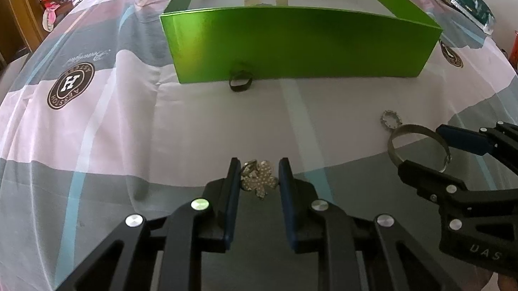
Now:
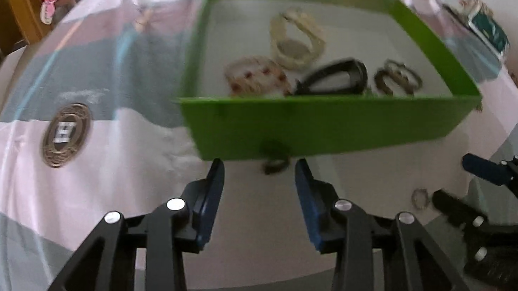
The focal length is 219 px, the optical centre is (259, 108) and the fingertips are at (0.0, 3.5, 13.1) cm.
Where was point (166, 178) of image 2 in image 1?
[150, 94]
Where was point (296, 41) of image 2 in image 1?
[266, 4]
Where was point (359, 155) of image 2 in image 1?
[323, 82]
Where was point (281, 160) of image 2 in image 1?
[248, 81]
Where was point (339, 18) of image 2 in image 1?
out of view
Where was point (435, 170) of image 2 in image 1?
[406, 100]
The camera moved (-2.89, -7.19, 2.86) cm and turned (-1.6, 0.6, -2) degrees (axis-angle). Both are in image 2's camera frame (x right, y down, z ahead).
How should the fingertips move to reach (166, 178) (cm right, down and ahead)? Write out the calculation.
In image 1: (150, 94)
Lens distortion: too large to triangulate
Depth ≈ 14.9 cm
Right of the camera ≈ -7.0 cm
Down from the camera ≈ 5.3 cm
Offset = (right, down, depth) − fingertips = (-7.0, 5.3, 14.9) − (0.0, 3.5, 13.1) = (-7.0, 1.8, 1.8) cm
Between the fingers? no
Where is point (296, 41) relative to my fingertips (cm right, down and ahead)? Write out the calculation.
In image 1: (266, 4)
Lens distortion: too large to triangulate
Depth ≈ 23.3 cm
Right of the camera ≈ 4.2 cm
Down from the camera ≈ -7.4 cm
Offset = (right, down, depth) − fingertips = (4.2, -7.4, 23.3) − (0.0, 3.5, 13.1) = (4.2, -10.9, 10.2) cm
Between the fingers? no
